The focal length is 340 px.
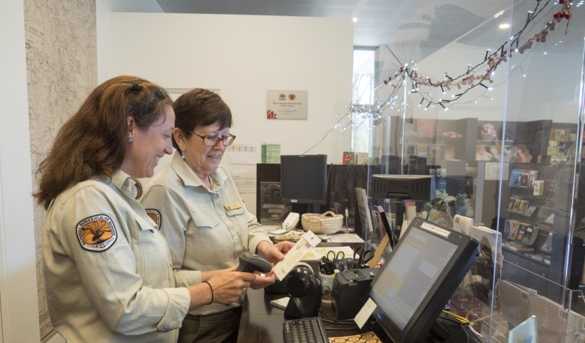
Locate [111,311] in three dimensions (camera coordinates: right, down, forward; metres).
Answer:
(-0.46, 0.36, 0.86)

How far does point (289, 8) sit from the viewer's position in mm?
4461

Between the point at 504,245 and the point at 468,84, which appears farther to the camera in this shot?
the point at 468,84

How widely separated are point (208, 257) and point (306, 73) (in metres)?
2.81

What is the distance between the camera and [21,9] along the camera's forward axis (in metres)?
2.08

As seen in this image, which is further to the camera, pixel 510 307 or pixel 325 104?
pixel 325 104

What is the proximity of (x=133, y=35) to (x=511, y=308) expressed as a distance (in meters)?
3.90

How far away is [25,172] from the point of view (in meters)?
2.12

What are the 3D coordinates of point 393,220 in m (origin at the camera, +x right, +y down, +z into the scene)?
(0.55, 0.27, 1.82)

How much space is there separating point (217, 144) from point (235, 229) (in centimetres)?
37

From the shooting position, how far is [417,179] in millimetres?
1311

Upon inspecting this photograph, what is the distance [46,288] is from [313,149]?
304 cm

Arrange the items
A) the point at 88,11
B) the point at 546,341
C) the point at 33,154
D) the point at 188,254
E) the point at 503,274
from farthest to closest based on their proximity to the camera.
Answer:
the point at 88,11, the point at 33,154, the point at 188,254, the point at 503,274, the point at 546,341

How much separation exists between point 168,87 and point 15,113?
5.70 ft

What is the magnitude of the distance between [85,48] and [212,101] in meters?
2.30

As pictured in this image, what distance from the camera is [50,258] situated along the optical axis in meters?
0.89

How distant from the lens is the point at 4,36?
75.3 inches

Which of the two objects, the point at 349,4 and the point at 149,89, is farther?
the point at 349,4

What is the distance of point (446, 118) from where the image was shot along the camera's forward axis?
1617mm

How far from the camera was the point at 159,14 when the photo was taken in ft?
11.6

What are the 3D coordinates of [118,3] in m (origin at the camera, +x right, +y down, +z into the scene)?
(-1.85, -1.79, 3.60)

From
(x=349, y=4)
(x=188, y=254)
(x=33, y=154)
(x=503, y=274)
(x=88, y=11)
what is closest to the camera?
(x=503, y=274)

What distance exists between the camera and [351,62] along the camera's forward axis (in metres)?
3.71
